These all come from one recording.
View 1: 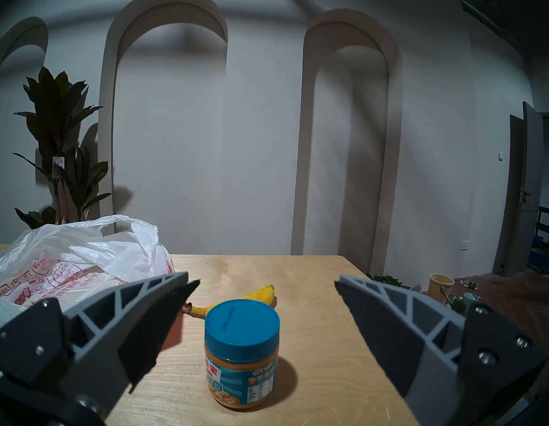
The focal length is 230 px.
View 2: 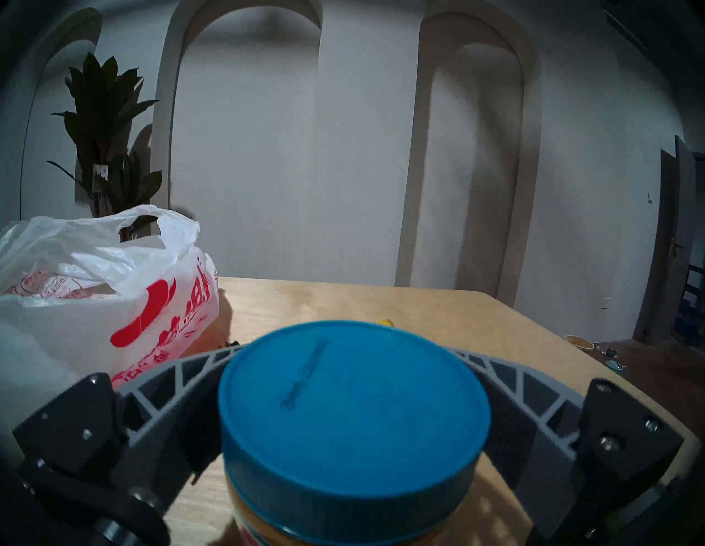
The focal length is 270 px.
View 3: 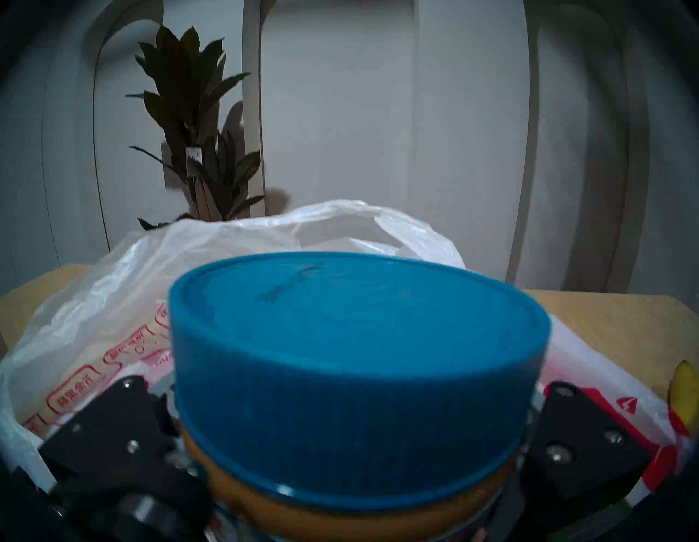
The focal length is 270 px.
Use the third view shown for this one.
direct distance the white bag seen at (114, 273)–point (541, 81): 6 feet.
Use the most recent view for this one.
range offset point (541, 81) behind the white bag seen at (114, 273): 3 feet.
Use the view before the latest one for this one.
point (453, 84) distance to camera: 5 feet.
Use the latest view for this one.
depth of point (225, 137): 4 feet.
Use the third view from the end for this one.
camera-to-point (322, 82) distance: 5 feet.
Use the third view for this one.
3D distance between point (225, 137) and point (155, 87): 2 feet.
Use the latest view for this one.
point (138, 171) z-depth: 5 feet.
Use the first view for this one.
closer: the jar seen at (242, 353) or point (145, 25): The jar seen at (242, 353).
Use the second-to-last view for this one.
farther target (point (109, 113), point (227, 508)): Point (109, 113).
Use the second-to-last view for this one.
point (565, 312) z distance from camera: 6 feet.
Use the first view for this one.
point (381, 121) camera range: 6 feet.
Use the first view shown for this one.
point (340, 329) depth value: 1 foot.
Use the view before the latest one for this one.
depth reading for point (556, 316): 5 feet.
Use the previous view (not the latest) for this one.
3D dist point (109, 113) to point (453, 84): 6 feet.
